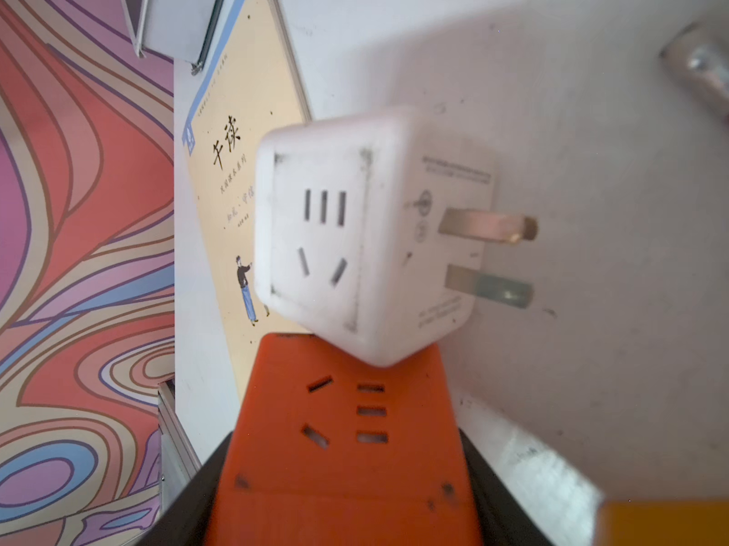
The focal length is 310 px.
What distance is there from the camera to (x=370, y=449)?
2.70 inches

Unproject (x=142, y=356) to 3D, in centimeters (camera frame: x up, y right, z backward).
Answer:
(-10.8, -30.7, -40.1)

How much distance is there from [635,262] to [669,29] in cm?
5.0

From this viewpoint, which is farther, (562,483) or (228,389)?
(228,389)

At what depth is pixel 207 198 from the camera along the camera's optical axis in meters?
0.25

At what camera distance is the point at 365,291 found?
2.92 inches

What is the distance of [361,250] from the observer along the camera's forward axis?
0.240ft

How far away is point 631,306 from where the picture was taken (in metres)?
0.09

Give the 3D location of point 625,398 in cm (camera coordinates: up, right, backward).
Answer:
(-3.2, 7.0, -8.8)

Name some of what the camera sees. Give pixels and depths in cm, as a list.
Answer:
- white cube plug [346,236]: 7.6 cm
- orange cube socket [346,424]: 7.3 cm

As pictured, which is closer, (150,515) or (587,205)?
(587,205)

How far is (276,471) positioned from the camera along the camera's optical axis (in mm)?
64

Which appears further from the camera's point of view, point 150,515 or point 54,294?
point 150,515

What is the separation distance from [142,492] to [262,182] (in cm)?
60.9

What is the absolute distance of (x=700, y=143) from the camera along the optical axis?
75mm

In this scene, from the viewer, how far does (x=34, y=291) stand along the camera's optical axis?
0.975ft

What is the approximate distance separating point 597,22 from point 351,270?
87 millimetres

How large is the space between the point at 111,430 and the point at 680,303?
0.57 metres
